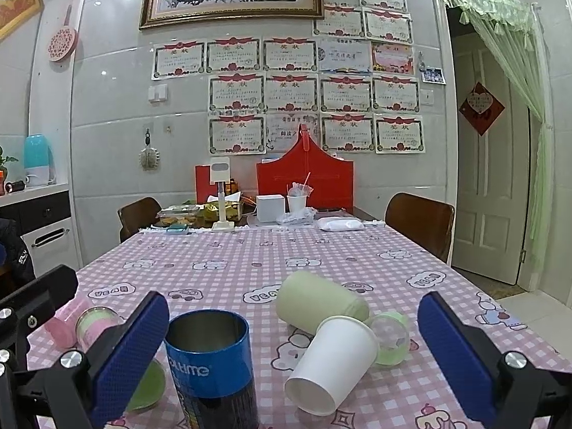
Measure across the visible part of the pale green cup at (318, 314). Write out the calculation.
Physical size ≈ 7.5 cm
Opposite edges: (310, 335), (333, 281)
Apparent size = √((333 − 310)² + (335 − 281)²) = 59 px
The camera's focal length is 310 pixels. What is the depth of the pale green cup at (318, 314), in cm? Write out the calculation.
Depth = focal length × physical size ÷ apparent size = 310 × 7.5 ÷ 59 = 39.4 cm
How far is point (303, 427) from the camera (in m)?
0.23
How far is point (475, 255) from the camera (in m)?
2.24
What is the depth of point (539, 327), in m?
1.33
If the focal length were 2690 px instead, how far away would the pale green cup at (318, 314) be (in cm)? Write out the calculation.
Depth = focal length × physical size ÷ apparent size = 2690 × 7.5 ÷ 59 = 341.9 cm
